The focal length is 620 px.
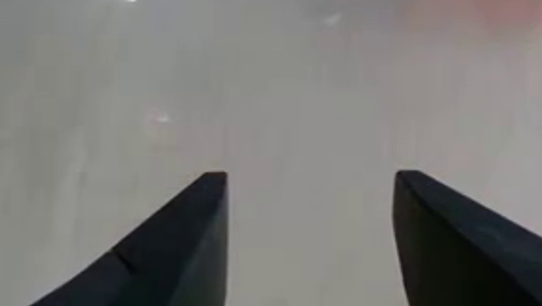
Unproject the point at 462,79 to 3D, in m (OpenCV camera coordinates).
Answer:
(0.090, -0.035, 0.291)

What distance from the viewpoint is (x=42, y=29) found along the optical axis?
277 millimetres

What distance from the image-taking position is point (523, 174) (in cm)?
27.6

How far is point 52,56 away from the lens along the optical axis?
10.72 inches

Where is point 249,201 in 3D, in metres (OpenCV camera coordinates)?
(-0.009, 0.019, 0.258)

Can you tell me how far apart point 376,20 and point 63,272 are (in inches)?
7.09

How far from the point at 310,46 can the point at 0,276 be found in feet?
0.532

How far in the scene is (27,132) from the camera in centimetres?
25.8

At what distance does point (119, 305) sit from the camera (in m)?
0.064

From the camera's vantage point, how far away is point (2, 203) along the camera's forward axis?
247 millimetres

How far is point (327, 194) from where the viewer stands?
263 mm

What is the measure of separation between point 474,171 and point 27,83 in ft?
0.650

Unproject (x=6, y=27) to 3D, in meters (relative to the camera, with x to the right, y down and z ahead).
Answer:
(-0.119, -0.057, 0.275)

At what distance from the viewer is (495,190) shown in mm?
272

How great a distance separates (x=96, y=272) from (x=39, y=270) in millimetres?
183

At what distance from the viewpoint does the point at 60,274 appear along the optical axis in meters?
0.239

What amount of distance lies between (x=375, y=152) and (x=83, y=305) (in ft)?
0.717
